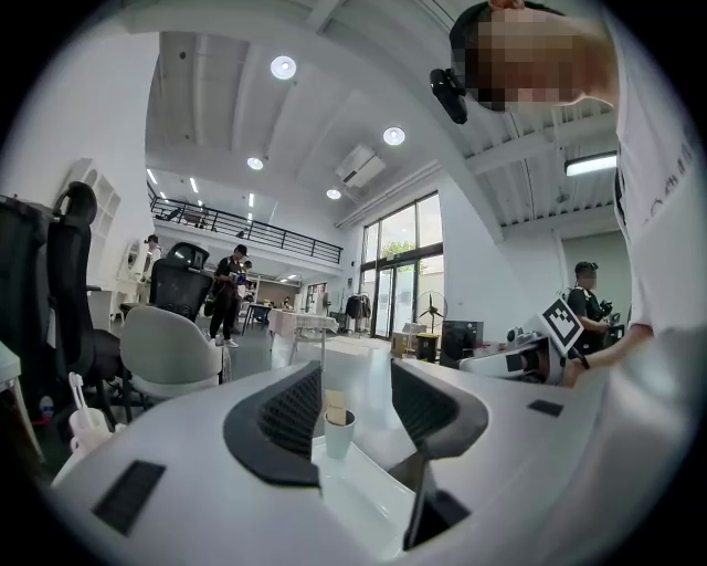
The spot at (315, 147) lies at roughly 14 feet from the camera.
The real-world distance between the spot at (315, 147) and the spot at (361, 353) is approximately 20 feet.
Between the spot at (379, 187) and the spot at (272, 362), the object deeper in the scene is the spot at (379, 187).
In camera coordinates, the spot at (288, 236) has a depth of 20 feet.
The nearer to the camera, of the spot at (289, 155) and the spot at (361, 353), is the spot at (361, 353).
